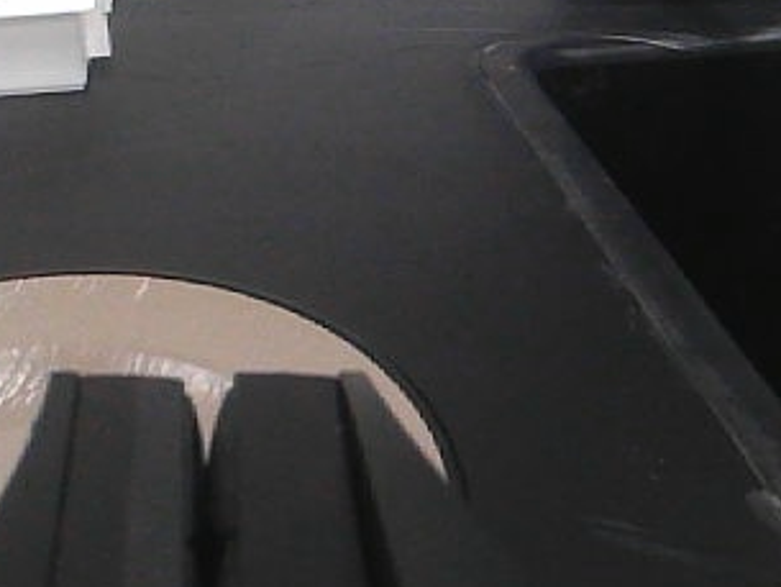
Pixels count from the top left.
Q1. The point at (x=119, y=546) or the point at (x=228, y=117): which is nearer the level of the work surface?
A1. Of the point at (x=119, y=546) and the point at (x=228, y=117), the point at (x=228, y=117) is lower.

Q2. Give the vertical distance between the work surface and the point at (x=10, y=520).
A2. Relative to the work surface, the height of the point at (x=10, y=520) is 0.19 meters.

